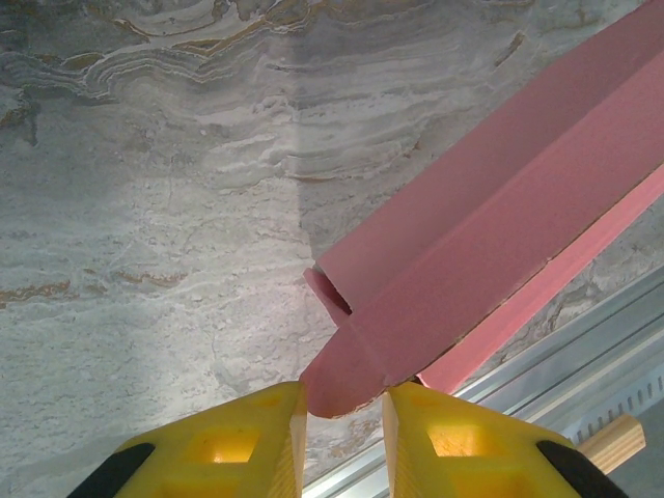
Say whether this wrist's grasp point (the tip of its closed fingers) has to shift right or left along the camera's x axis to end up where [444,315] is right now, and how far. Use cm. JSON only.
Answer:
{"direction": "right", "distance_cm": 2.6}

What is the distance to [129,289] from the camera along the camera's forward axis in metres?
0.21

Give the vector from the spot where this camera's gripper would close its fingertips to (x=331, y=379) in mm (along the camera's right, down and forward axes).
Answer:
(-3, 1, 20)

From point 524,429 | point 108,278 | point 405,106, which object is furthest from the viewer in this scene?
point 405,106

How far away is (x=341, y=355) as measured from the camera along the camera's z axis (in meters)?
0.11

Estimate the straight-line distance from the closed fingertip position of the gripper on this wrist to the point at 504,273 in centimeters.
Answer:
5.2

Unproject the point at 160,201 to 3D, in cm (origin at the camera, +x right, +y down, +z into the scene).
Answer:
(-8.8, -2.4, 20.1)

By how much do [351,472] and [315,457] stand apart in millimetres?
32

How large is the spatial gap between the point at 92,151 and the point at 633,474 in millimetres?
503

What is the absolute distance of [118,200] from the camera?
0.642 feet

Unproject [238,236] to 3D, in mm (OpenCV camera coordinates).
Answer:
(-53, -7, 216)

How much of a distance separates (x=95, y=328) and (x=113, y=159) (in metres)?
0.09

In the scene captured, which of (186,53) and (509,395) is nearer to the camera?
(186,53)

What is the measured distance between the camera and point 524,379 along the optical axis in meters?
0.30

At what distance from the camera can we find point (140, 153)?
19.3cm

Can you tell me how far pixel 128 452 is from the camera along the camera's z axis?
6.2 cm

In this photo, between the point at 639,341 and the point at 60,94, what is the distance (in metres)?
0.42

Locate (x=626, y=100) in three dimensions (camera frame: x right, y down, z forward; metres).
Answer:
(0.080, -0.041, 0.111)

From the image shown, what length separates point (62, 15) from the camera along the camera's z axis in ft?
0.56

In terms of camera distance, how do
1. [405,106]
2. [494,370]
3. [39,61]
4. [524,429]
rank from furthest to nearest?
[494,370] > [405,106] > [39,61] > [524,429]

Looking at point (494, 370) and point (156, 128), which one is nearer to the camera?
point (156, 128)

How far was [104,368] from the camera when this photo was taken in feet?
0.70

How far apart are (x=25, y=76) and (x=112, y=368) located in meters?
0.14

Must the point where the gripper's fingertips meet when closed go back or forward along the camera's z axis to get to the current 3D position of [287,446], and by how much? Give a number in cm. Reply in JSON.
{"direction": "back", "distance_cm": 2.5}

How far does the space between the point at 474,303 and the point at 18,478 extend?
25.9 cm

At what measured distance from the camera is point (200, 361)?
228 mm

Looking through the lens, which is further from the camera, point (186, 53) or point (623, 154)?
point (186, 53)
